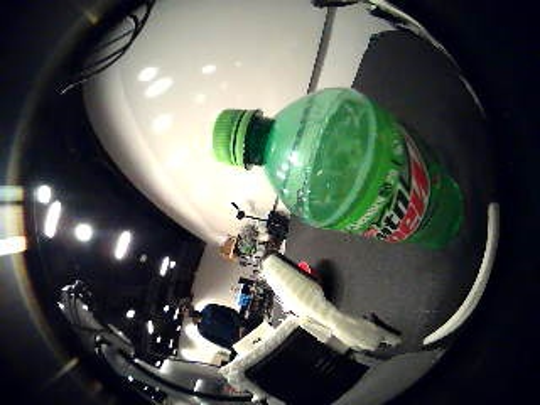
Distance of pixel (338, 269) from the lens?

9.8 inches

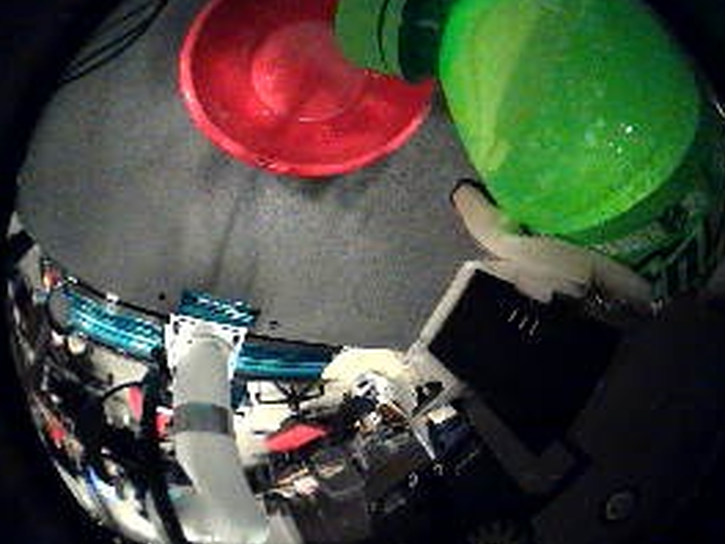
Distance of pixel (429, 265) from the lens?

10.7 inches

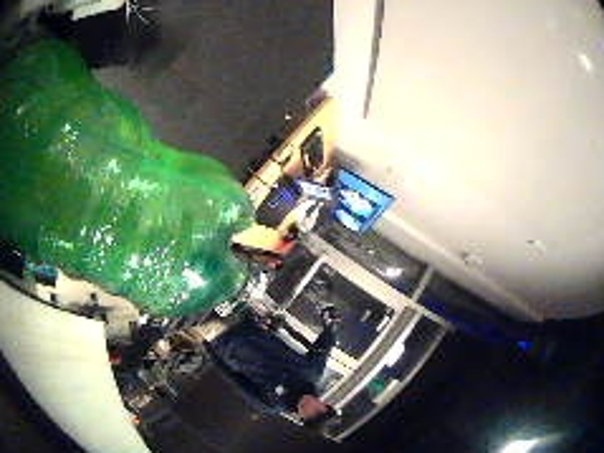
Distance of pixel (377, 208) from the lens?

49.1 inches

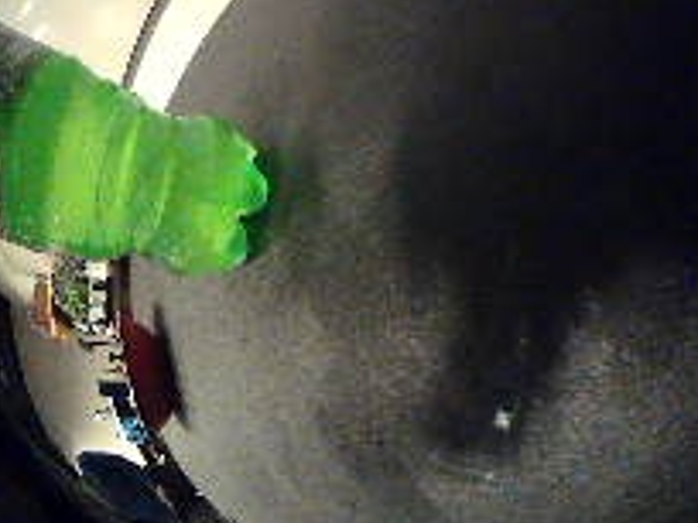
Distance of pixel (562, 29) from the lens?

1.3 inches

